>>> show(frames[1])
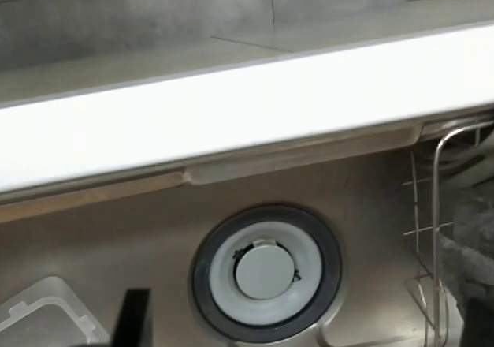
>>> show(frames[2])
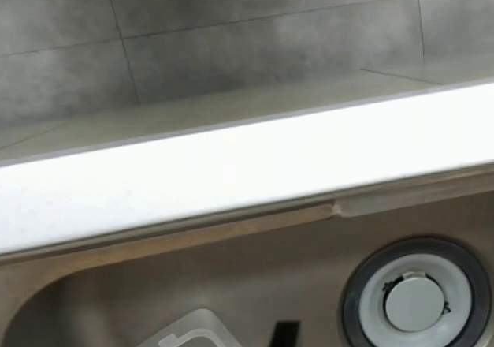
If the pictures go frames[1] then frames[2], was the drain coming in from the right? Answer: no
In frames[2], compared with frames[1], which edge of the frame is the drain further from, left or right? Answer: left
